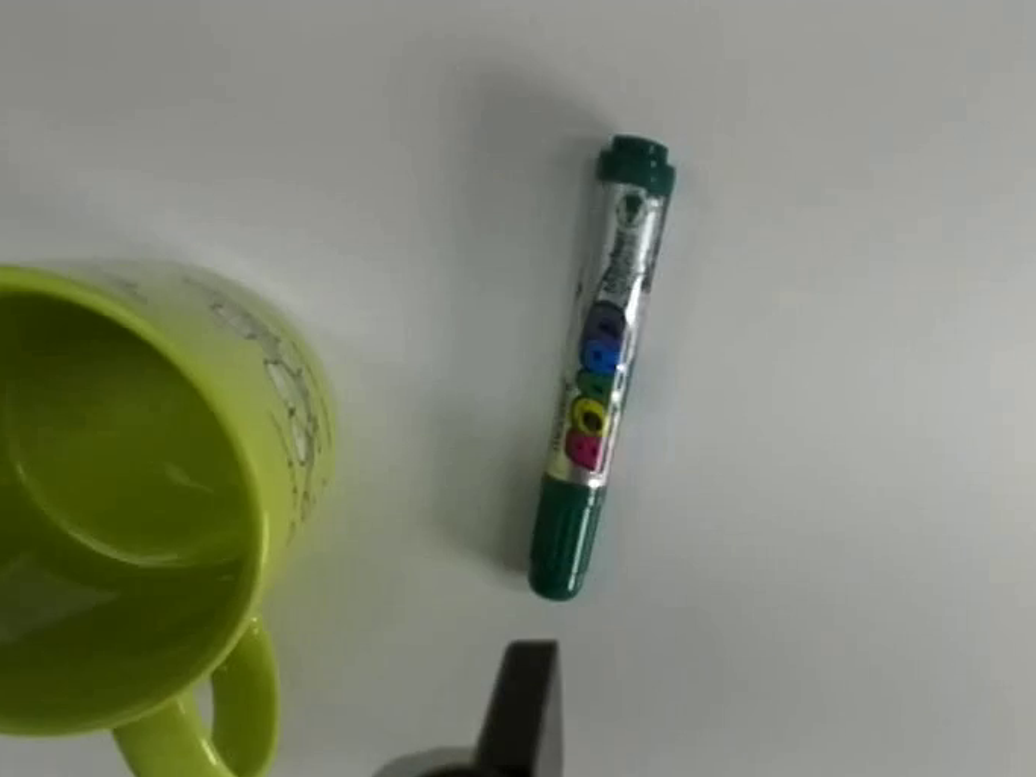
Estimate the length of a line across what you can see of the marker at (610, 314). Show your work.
Real size ≈ 12.0 cm
Endpoints: (561, 599), (641, 139)
Size in pixels = √((641 − 561)² + (599 − 139)²) = 467 px
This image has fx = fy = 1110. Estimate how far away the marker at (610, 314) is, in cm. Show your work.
Depth = focal length × real size / size in pixels = 1110 × 12.0 / 467 = 28.5 cm
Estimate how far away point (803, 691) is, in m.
0.33
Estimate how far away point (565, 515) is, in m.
0.29
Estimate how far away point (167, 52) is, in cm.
26.4
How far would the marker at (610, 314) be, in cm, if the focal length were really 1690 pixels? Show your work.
Depth = focal length × real size / size in pixels = 1690 × 12.0 / 467 = 43.4 cm
